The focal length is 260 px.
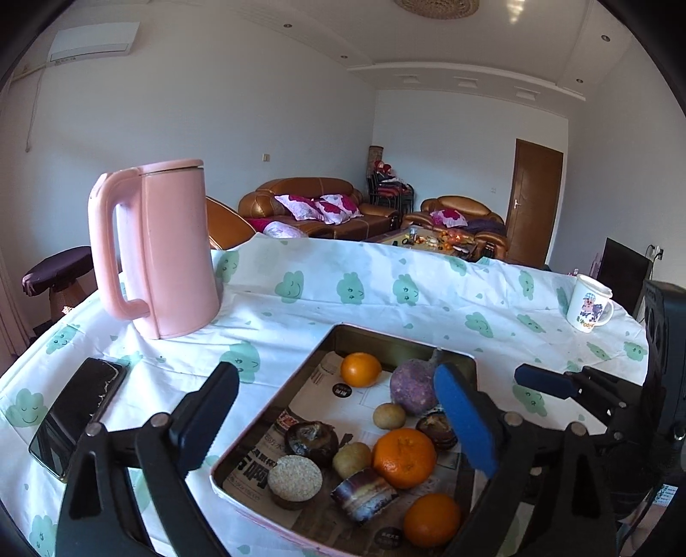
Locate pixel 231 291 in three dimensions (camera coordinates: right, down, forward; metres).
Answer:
(-0.161, -0.002, 0.382)

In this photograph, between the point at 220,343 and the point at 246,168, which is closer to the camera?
the point at 220,343

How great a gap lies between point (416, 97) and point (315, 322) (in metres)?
5.003

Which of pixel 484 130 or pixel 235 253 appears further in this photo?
pixel 484 130

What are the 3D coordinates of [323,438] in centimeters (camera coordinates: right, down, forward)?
(-0.9, 10.3, 16.5)

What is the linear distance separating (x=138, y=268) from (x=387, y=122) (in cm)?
506.2

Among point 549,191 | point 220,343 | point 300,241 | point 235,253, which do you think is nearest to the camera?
point 220,343

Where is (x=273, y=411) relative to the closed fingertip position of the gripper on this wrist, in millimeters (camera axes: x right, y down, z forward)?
(-47, 55, 50)

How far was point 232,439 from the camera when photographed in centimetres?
17.5

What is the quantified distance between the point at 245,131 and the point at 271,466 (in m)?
2.926

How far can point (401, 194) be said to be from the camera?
3.955m

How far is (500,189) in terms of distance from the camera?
3.411 m

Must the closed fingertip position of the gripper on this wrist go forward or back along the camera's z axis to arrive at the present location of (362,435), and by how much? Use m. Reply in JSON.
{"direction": "forward", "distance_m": 0.063}

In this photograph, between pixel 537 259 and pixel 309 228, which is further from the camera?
pixel 537 259

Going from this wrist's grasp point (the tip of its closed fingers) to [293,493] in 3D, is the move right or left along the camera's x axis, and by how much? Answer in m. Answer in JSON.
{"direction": "left", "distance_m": 0.025}

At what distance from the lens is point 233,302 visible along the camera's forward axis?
360mm

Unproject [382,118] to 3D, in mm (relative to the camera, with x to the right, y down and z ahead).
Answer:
(871, -3270, 4049)

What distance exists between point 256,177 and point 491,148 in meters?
3.648

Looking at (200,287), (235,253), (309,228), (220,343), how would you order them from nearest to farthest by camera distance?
(220,343)
(200,287)
(235,253)
(309,228)

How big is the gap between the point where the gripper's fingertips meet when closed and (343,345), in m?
0.147

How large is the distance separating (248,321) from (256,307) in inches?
1.28

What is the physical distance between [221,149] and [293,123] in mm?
1110

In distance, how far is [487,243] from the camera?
9.758 ft

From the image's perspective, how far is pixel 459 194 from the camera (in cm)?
381.2

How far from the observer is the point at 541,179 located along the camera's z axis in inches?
116.53

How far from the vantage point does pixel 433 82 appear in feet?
9.984

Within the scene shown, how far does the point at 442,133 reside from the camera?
141.43 inches
